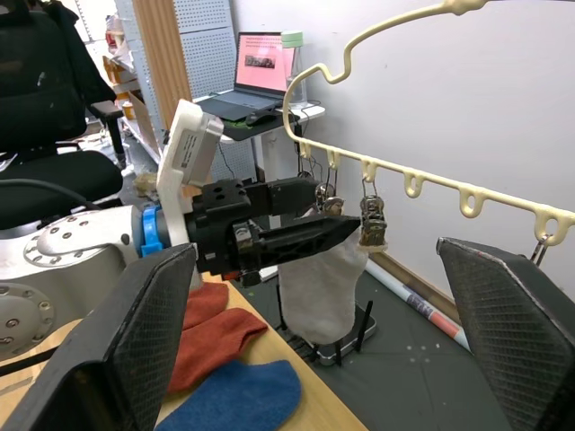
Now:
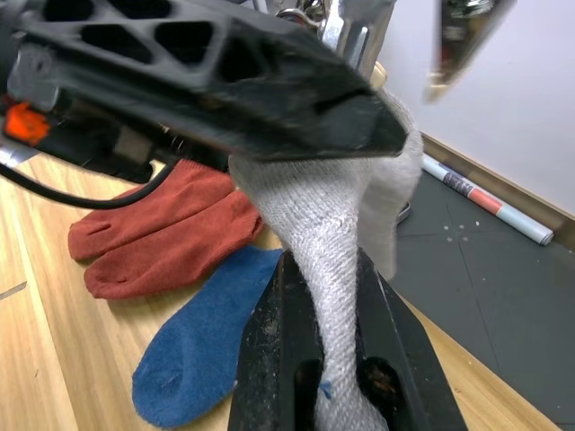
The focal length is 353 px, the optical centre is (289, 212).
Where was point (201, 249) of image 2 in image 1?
[195, 359]
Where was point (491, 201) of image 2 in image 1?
[449, 325]
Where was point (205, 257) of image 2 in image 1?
[197, 367]
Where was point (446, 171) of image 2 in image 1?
[410, 293]
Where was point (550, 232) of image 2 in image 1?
hidden
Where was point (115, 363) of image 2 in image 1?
out of view
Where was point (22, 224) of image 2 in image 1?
hidden
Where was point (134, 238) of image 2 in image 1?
hidden
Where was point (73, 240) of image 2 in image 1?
hidden
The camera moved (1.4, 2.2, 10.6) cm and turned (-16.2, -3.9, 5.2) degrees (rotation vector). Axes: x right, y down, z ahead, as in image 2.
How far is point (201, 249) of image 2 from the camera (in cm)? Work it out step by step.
Same point in image 1: (195, 359)
Lens distortion: small
Without the rotation = (195, 359) rotated by (16.2, 3.9, -5.2) degrees = (234, 257)
Disparity in x = 234 - 201 = 33 px
Pixels from centre = 234 - 289 = -55 px
Depth = (focal length * move right - pixels from centre * move ahead) / disparity = (353 * 1.4 - (-55) * 10.6) / 33 = (494.2 - (-583)) / 33 = 1077.2 / 33 = 32.6 cm
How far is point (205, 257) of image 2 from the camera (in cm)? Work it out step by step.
Same point in image 1: (197, 367)
Lens distortion: small
Without the rotation = (197, 367) rotated by (16.2, 3.9, -5.2) degrees = (237, 263)
Disparity in x = 237 - 205 = 32 px
Pixels from centre = 237 - 289 = -52 px
Depth = (focal length * move right - pixels from centre * move ahead) / disparity = (353 * 1.4 - (-52) * 10.6) / 32 = (494.2 - (-551.2)) / 32 = 1045.4 / 32 = 32.7 cm
